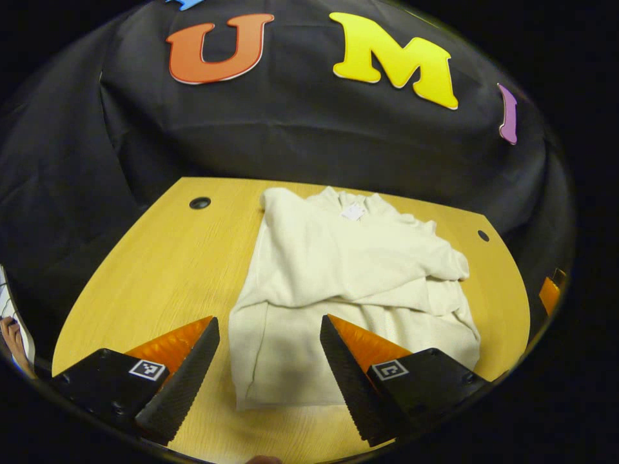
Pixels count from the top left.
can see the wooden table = Yes.
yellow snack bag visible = No.
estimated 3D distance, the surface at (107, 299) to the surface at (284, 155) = 53.9cm.
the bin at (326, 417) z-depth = No bin in view.
